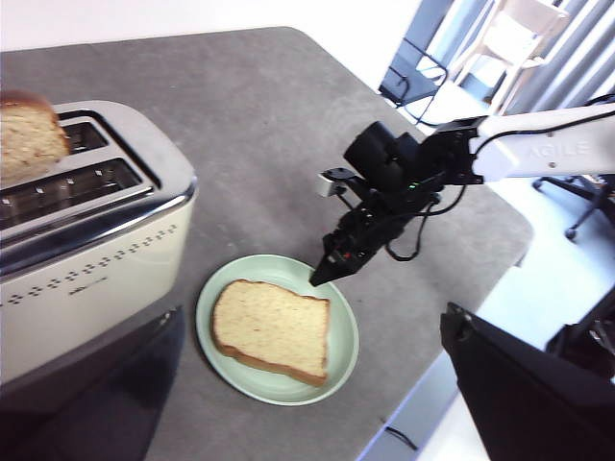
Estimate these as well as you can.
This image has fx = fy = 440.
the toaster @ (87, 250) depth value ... 336 millimetres
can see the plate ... True
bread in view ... True
